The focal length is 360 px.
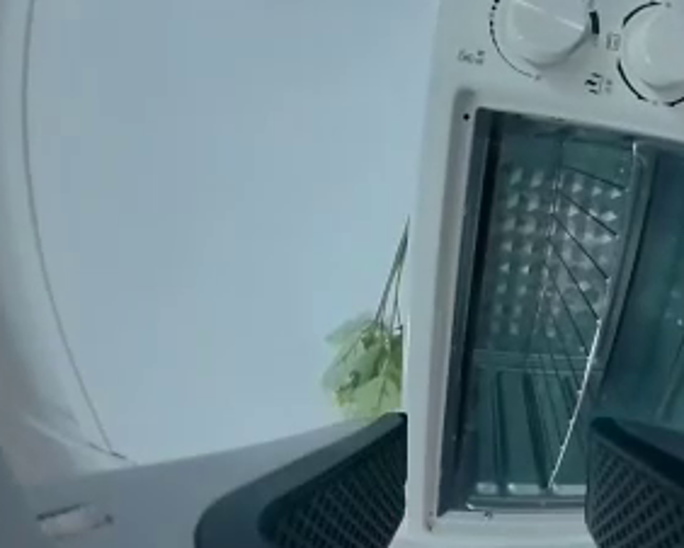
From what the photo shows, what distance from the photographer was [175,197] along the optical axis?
0.754m

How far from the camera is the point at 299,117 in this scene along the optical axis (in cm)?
60.2

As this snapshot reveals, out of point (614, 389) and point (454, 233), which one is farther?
point (614, 389)

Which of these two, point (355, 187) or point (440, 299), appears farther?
point (355, 187)

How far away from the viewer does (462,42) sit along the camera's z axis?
147 millimetres

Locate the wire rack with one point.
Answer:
(559, 301)

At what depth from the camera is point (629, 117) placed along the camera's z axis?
0.128 metres

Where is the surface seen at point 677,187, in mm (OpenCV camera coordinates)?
(313, -83, 242)

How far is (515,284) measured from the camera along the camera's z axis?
42.1cm

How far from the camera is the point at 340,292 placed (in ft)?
2.277

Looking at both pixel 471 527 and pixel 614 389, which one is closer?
pixel 471 527

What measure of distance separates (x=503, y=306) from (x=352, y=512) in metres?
0.409

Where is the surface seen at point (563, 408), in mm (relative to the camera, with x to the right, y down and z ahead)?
(245, 168, 362)

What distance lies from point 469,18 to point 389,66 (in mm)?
425

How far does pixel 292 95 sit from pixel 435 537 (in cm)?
62.1

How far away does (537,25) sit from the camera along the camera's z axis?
0.395ft

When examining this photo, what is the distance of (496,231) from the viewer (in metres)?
0.406
